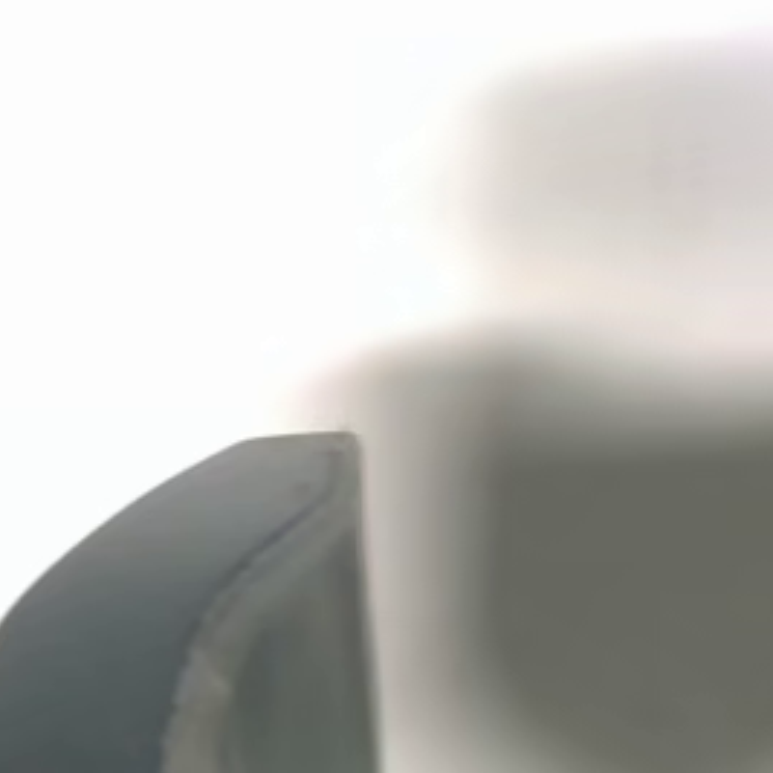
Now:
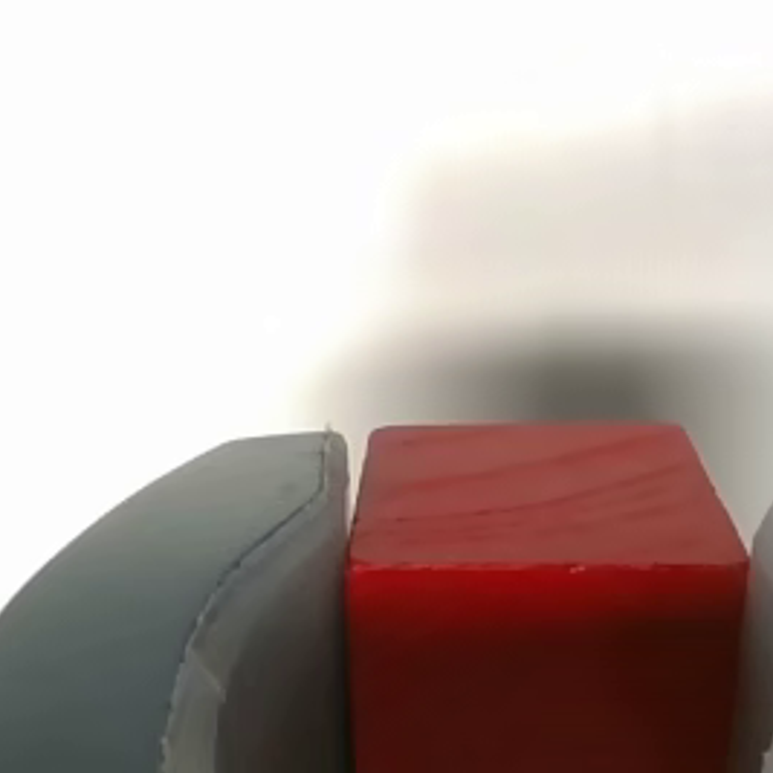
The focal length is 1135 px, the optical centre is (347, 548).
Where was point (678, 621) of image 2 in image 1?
moved
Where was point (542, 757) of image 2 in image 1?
out of view
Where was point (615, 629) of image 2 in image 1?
moved
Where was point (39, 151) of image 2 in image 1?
out of view
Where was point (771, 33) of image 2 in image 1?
out of view
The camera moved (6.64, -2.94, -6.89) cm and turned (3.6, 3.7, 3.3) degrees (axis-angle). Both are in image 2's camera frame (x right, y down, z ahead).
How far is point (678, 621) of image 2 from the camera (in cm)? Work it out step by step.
Match in image 1: it moved, so can't triangulate
Estimated depth ≈ 10.6 cm
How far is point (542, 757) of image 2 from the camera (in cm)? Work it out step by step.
Match in image 1: out of view, so can't triangulate
Estimated depth ≈ 11.4 cm
